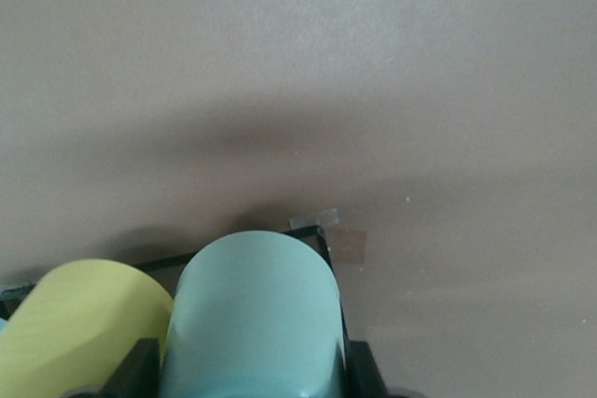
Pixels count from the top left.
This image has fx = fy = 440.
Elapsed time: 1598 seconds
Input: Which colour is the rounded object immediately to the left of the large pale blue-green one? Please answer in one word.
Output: Yellow
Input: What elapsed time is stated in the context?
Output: The stated elapsed time is 1598 seconds.
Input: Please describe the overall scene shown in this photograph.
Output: The photograph shows a plain greyish surface with soft shadows across it. At the bottom, a yellow rounded object and a pale blue-green rounded object stand side by side, with black parts around them. Small pieces of tape are visible near the black edge.
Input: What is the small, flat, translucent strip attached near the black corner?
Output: It is a piece of tape.
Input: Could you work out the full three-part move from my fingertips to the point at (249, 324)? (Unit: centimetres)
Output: 0.1 cm to the left, 2.1 cm up and 1.6 cm back, relative to the hand.
